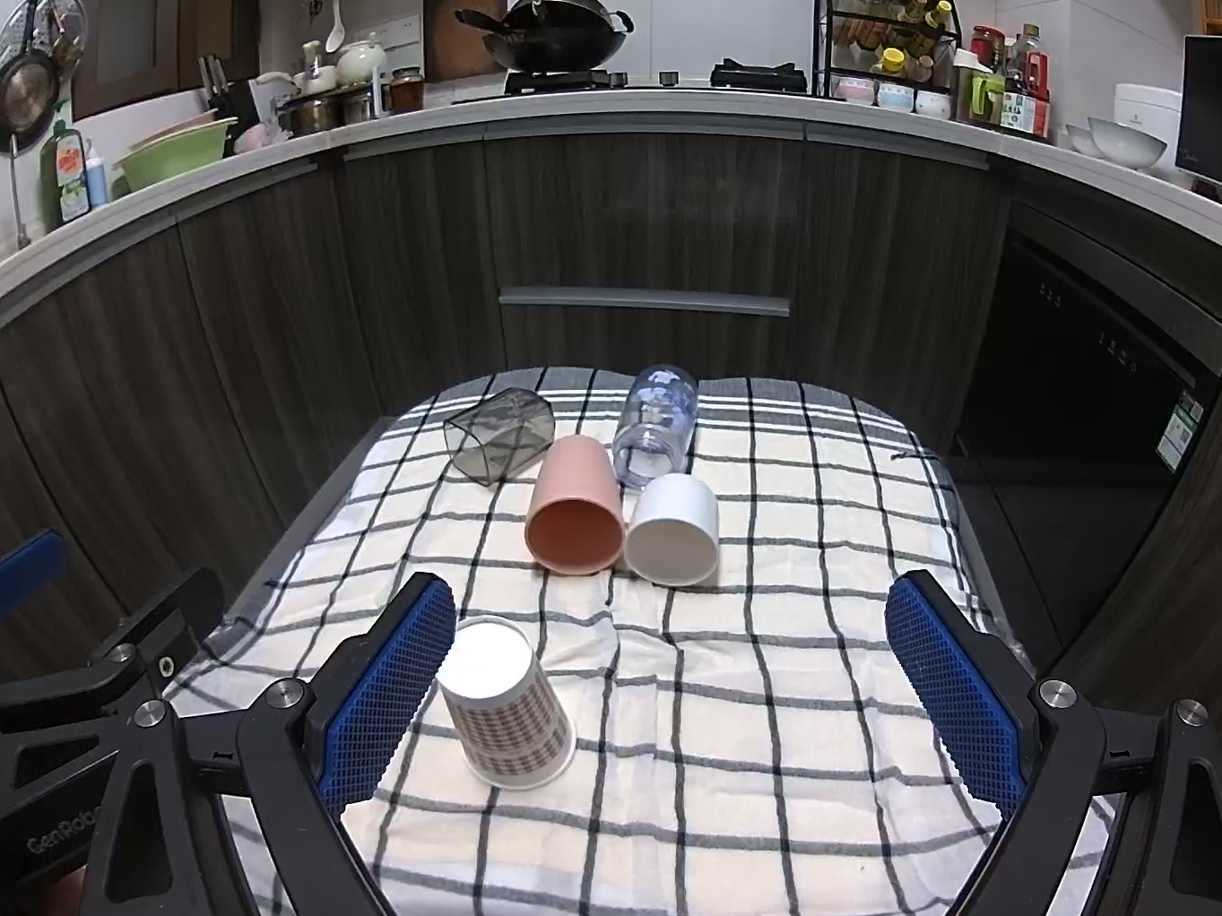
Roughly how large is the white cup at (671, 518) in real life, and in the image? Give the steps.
True span ≈ 8.6 cm
Opposite edges: (671, 473), (671, 586)
Span in pixels = 586 − 473 = 113 px
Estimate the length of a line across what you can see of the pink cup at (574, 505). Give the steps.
True span ≈ 6.7 cm
Opposite edges: (529, 505), (622, 505)
Span in pixels = 622 − 529 = 93 px
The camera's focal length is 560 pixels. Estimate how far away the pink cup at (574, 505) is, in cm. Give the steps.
Depth = focal length × true span ÷ span in pixels = 560 × 6.7 ÷ 93 = 40.3 cm
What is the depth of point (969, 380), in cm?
105.7
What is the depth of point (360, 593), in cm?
37.7
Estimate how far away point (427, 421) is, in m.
0.585
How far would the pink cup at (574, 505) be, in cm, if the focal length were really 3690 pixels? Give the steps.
Depth = focal length × true span ÷ span in pixels = 3690 × 6.7 ÷ 93 = 265.8 cm
